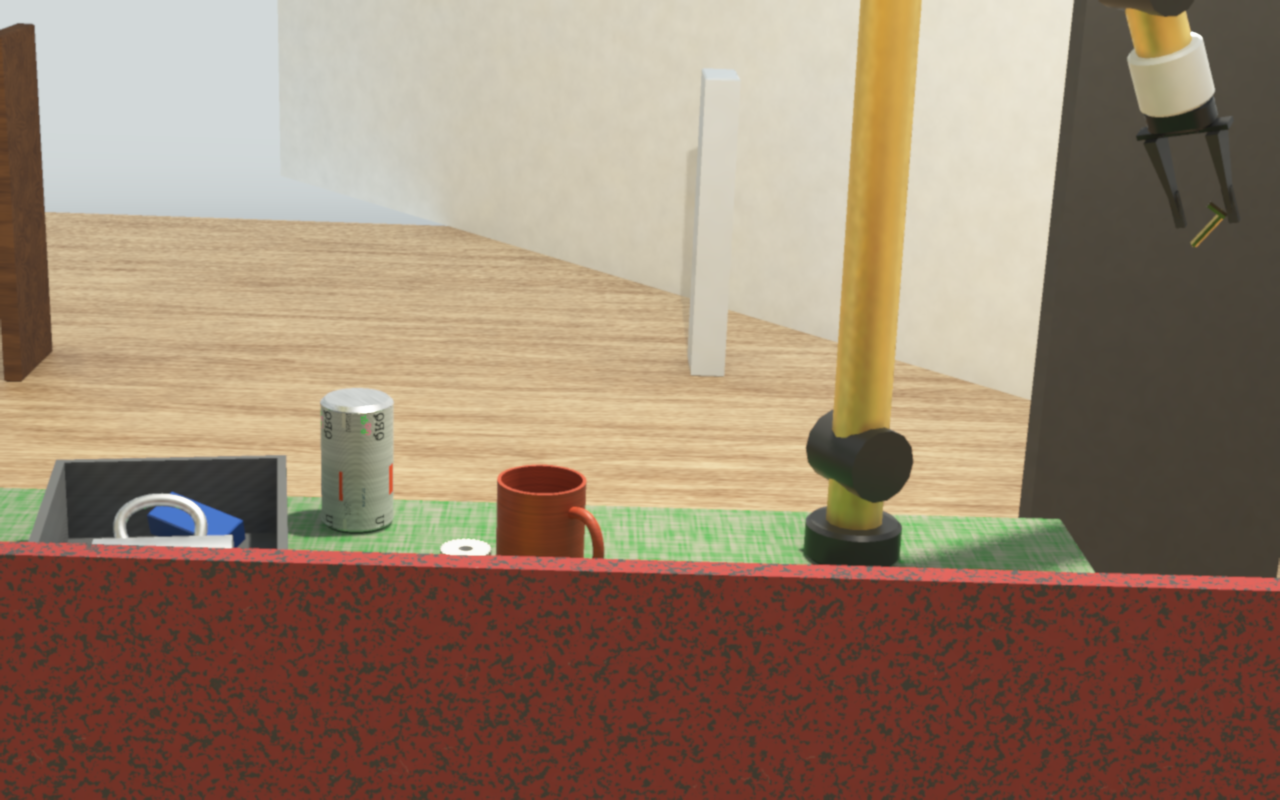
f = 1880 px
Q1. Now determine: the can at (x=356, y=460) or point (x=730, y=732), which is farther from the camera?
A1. The can at (x=356, y=460).

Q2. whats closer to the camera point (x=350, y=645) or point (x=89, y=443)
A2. Point (x=350, y=645).

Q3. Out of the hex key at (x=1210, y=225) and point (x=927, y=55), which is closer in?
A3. The hex key at (x=1210, y=225).

